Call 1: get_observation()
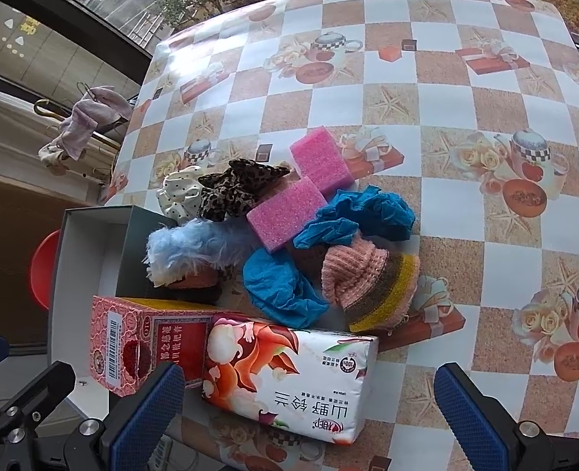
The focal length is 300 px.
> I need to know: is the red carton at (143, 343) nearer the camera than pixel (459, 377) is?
No
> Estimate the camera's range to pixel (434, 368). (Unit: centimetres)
Close to 23.8 centimeters.
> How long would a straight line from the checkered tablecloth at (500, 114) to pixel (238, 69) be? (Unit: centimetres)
It comes to 36.8 centimeters.
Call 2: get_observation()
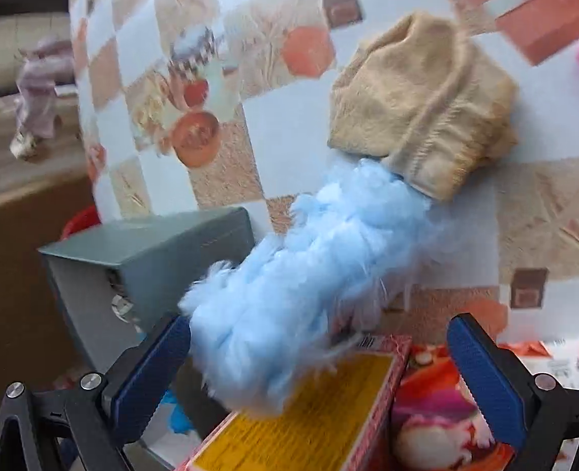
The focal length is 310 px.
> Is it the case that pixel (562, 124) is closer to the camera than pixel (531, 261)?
Yes
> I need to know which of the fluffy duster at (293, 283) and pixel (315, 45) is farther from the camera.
It's pixel (315, 45).
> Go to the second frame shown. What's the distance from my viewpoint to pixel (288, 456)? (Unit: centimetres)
The camera is 11.2 centimeters from pixel (288, 456).
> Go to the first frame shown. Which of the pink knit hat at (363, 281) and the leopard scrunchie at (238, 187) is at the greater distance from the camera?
The leopard scrunchie, I'd say.
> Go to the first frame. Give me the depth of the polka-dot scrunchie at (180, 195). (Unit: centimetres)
Looks like 34.2 centimeters.
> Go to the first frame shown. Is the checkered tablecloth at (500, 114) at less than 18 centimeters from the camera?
No
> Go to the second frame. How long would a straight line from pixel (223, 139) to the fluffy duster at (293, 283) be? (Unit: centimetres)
Around 12.7 centimeters, point to point.
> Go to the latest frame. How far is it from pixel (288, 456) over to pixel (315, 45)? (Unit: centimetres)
About 19.8 centimeters.
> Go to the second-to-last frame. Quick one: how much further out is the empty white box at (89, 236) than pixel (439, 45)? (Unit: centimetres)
The gap is 12.0 centimeters.
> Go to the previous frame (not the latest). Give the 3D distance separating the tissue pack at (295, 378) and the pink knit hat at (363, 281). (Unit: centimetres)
Approximately 9.8 centimeters.
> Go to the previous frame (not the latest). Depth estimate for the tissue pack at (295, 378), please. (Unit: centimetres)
It's 22.4 centimeters away.
